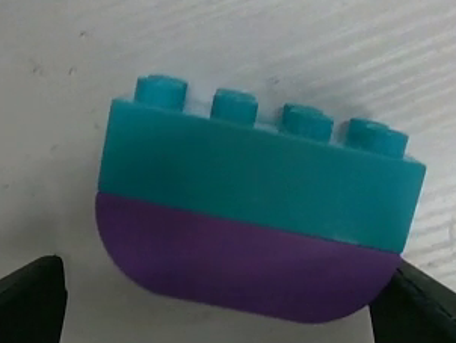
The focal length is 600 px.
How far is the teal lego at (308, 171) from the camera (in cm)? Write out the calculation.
Physical span ≈ 6.3 cm
Edges: (108, 129), (418, 194)
Apparent span = √((418 - 108)² + (194 - 129)²) = 317 px
Depth = focal length × physical span / apparent span = 600 × 6.3 / 317 = 11.9 cm
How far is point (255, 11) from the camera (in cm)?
14.1
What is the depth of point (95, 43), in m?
0.143
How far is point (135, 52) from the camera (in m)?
0.144
